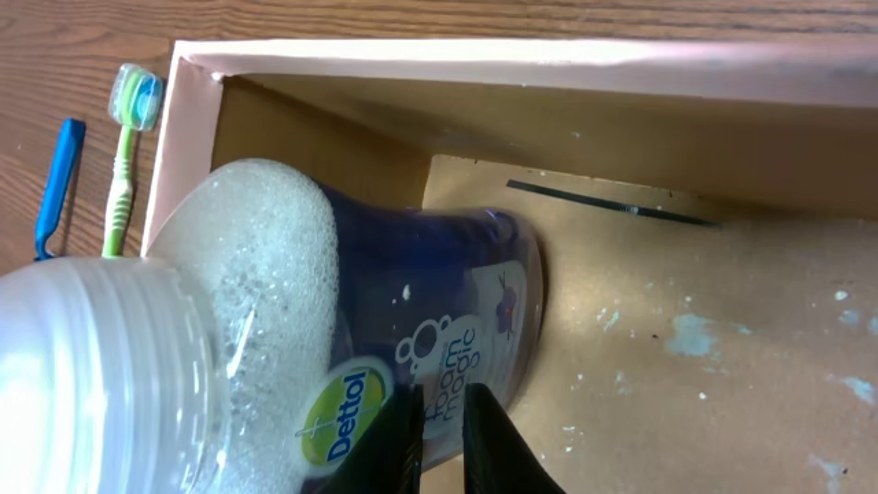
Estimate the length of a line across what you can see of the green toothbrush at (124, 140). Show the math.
Actual span ≈ 9.9 cm
Opposite edges: (105, 219), (143, 69)
Span in the image = √((143 − 105)² + (219 − 69)²) = 155 px
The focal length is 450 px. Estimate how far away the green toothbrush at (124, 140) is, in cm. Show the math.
Distance from the camera = focal length × actual span ÷ span in the image = 450 × 9.9 ÷ 155 = 28.7 cm
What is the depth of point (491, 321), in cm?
12.9
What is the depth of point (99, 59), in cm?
32.1
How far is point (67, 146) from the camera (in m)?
0.321
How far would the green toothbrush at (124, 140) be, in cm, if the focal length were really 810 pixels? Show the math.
Distance from the camera = focal length × actual span ÷ span in the image = 810 × 9.9 ÷ 155 = 51.7 cm
